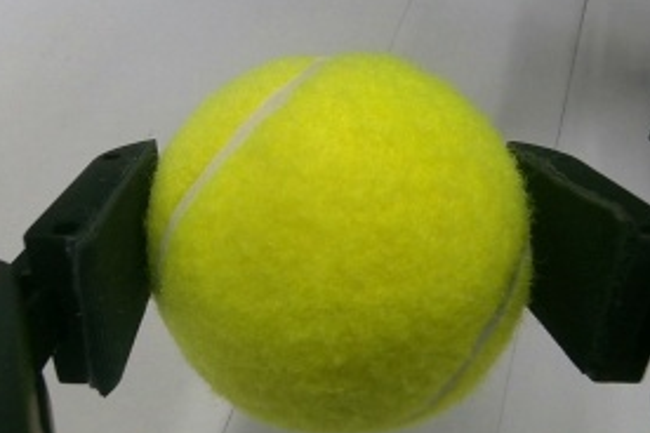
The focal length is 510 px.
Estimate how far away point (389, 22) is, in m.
0.274
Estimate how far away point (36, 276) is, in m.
0.076
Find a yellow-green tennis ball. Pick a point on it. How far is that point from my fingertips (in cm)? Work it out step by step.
Where the fingertips would meet: pixel (319, 199), depth: about 10.8 cm
Yellow-green tennis ball: pixel (340, 215), depth: about 7.3 cm
Forward = object depth - fingertip depth = 7.3 - 10.8 = -3.5 cm
Right of the fingertips: about 0.1 cm
Down from the fingertips: about 0.4 cm
Total distance = sqrt(forward^2 + right^2 + down^2) = sqrt((-3.5)^2 + 0.1^2 + 0.4^2) = 3.5 cm
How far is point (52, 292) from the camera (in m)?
0.076
